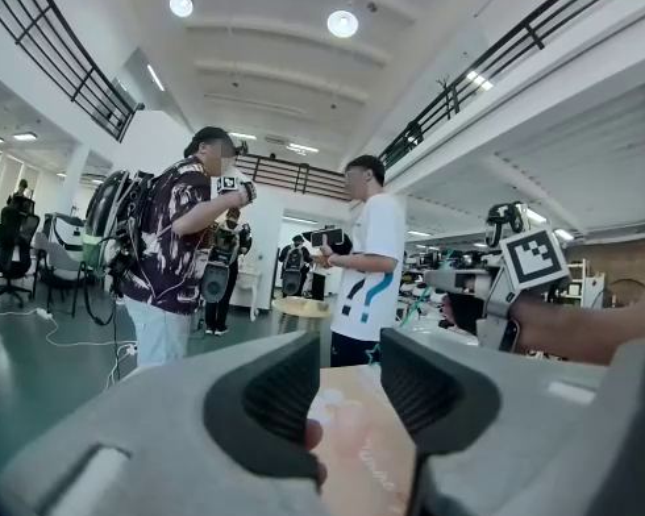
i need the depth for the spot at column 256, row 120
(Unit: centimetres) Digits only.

582.0

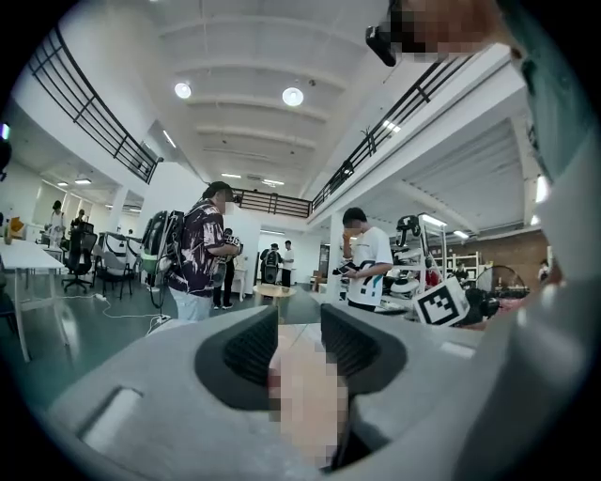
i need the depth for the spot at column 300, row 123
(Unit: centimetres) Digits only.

433.9

